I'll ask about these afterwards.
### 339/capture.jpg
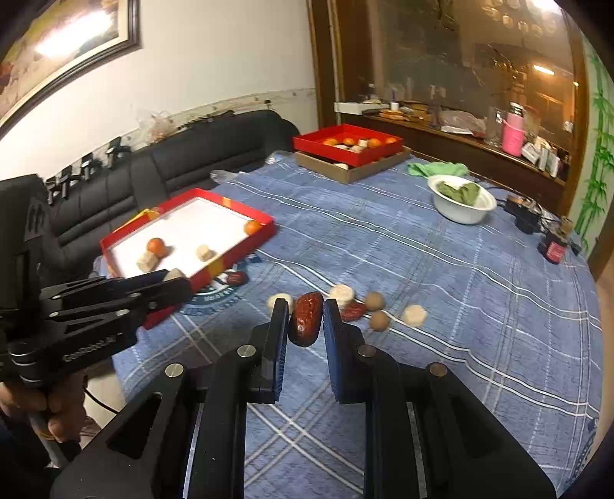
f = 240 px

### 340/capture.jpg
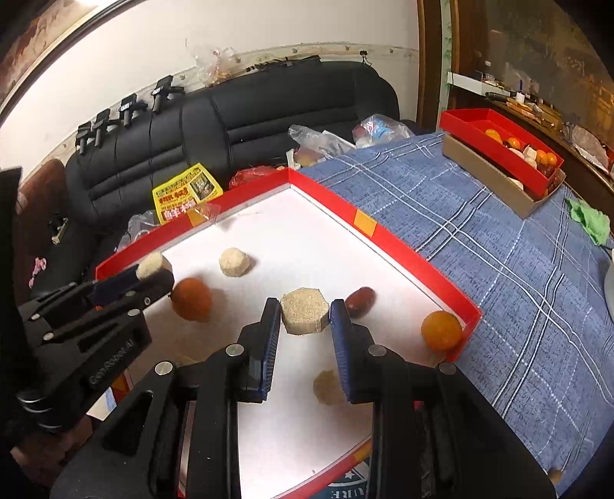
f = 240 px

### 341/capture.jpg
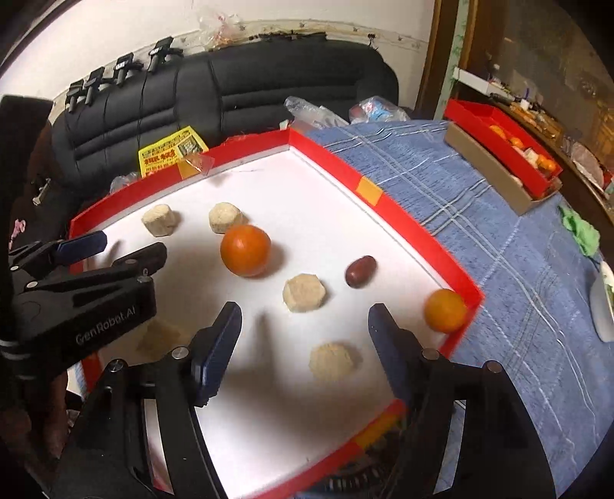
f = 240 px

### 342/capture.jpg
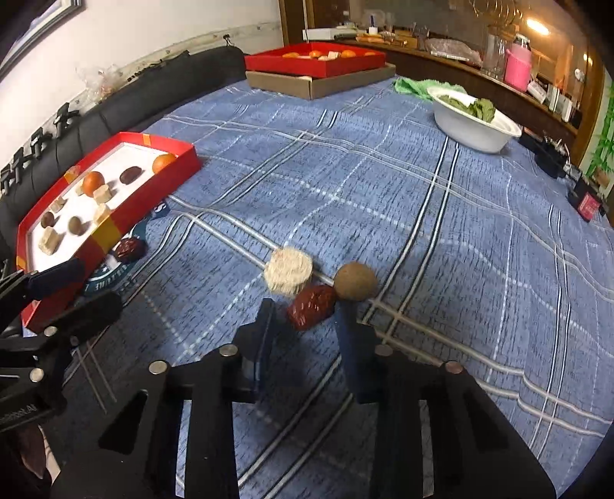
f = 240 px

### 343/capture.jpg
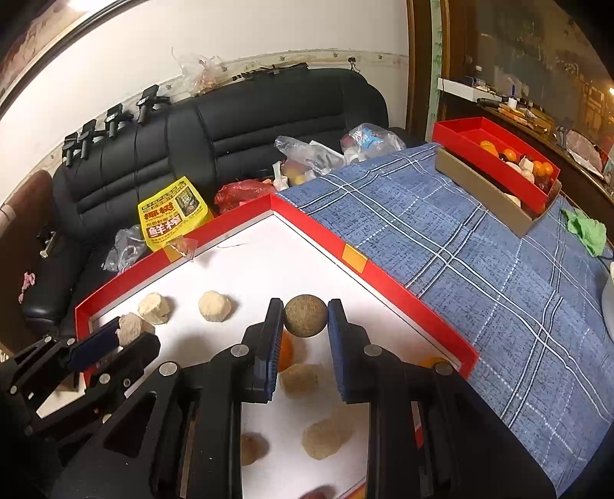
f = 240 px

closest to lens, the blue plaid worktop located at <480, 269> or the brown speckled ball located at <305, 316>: The brown speckled ball
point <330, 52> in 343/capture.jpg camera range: 94.6 centimeters
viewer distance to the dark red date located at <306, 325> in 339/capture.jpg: 11.1 centimeters
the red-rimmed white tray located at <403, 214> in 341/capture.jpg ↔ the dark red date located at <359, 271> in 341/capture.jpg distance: 6.8 centimeters
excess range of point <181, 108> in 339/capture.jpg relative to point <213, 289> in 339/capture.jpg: 84.9 centimeters
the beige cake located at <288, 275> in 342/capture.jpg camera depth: 12.8 centimeters
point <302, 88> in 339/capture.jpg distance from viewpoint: 148.9 centimeters
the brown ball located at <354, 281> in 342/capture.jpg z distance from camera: 12.2 centimeters
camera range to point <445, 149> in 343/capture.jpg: 33.3 centimeters
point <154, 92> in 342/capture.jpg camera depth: 80.3 centimeters
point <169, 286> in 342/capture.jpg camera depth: 14.4 centimeters
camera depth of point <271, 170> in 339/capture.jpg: 63.6 centimeters
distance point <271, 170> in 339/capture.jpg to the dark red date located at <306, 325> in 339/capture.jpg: 59.4 centimeters
